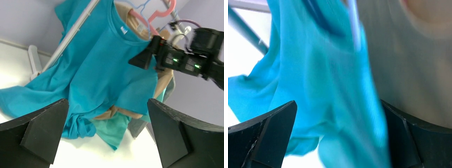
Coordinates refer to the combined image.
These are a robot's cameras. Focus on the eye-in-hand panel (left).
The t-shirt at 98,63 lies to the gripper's left.
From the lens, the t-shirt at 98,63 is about 50.0 centimetres away.
